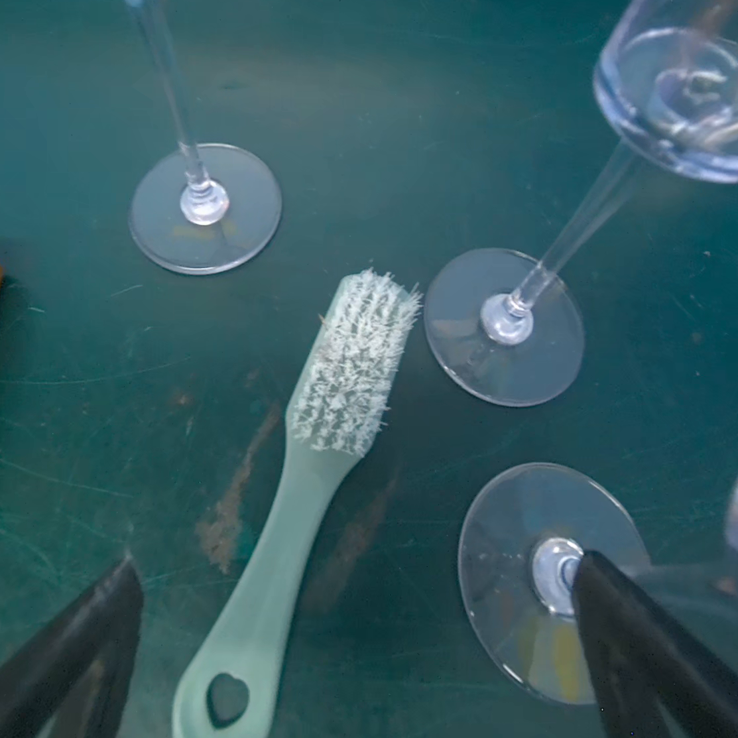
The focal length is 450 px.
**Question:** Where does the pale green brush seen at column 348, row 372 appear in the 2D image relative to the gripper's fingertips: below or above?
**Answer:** Above.

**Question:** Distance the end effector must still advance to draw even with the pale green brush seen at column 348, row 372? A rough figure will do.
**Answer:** 8 centimetres.

